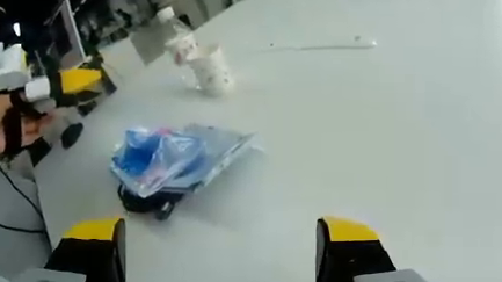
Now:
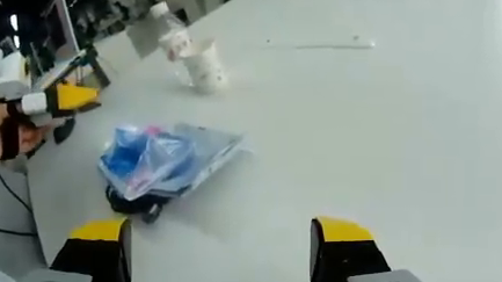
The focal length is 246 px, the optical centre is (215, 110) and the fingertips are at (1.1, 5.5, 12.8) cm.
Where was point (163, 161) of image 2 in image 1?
[176, 158]
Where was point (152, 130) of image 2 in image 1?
[163, 131]
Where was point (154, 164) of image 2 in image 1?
[167, 161]
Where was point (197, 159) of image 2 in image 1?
[207, 157]
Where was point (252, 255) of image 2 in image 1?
[262, 250]
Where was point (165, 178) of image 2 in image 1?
[177, 175]
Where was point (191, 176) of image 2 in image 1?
[203, 173]
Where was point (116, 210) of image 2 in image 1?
[128, 209]
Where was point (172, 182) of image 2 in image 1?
[184, 179]
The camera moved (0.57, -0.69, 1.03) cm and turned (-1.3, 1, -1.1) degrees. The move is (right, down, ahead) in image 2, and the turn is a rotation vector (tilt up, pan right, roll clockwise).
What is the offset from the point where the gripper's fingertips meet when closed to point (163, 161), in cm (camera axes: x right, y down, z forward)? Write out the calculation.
Match in image 1: (176, 158)
Lens distortion: small
Corrected for the turn = (176, 158) rotated by (1.3, -1, 1.1) degrees = (171, 152)
Parallax in y = 152 − 161 = -9 px, too small to triangulate
Estimated depth ≈ 25.0 cm
Right of the camera ≈ -5.4 cm
Down from the camera ≈ 5.3 cm
Offset = (right, down, depth) − fingertips = (-5.4, 5.3, 25.0) − (1.1, 5.5, 12.8) = (-6.5, -0.2, 12.2) cm
Between the fingers? no
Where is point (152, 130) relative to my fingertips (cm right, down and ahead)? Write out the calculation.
Match in image 1: (163, 131)
Lens distortion: small
Corrected for the turn = (163, 131) rotated by (1.3, -1, 1.1) degrees = (158, 124)
Parallax in x = 158 − 152 = 6 px, too small to triangulate
Estimated depth ≈ 35.9 cm
Right of the camera ≈ -9.4 cm
Down from the camera ≈ 2.9 cm
Offset = (right, down, depth) − fingertips = (-9.4, 2.9, 35.9) − (1.1, 5.5, 12.8) = (-10.5, -2.6, 23.1) cm
Between the fingers? no
